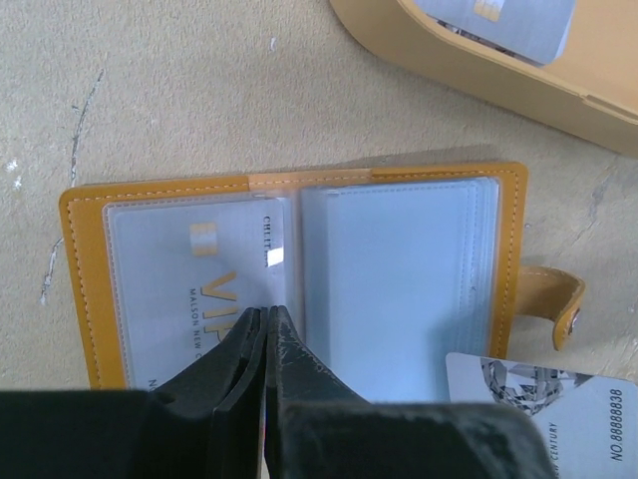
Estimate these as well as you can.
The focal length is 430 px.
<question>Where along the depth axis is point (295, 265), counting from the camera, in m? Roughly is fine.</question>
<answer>0.15</answer>
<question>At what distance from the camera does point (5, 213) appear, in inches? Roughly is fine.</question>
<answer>5</answer>
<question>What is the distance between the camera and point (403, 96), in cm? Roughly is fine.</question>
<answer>15</answer>
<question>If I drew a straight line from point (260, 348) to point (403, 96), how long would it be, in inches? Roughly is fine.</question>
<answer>4</answer>
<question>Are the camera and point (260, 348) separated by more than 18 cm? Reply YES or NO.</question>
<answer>NO.</answer>
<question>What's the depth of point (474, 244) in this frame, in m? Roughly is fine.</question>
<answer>0.16</answer>
